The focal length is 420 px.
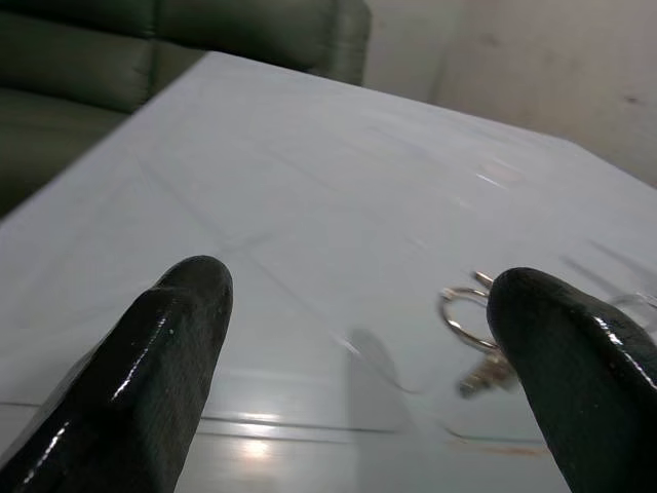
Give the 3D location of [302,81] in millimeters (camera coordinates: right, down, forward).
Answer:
(-53, -272, 687)

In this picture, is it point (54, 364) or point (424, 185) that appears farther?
point (424, 185)

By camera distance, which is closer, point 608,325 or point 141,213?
point 608,325

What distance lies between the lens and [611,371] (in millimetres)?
63

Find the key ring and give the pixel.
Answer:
(464, 309)

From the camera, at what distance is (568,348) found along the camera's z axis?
2.85 inches

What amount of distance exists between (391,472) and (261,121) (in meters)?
0.364

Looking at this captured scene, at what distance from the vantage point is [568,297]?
0.257 feet

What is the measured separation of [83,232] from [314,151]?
0.226m

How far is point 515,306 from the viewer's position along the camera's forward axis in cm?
9.1

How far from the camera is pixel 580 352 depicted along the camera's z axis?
0.070 metres

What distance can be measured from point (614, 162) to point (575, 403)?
3.250 ft

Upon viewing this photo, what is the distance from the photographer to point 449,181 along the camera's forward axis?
1.316 ft

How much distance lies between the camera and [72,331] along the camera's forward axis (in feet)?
0.459

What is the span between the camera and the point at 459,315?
0.680 ft

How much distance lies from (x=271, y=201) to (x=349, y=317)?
111mm

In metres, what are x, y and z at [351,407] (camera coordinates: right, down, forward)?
(0.006, 0.055, 0.143)

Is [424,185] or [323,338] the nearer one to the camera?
[323,338]
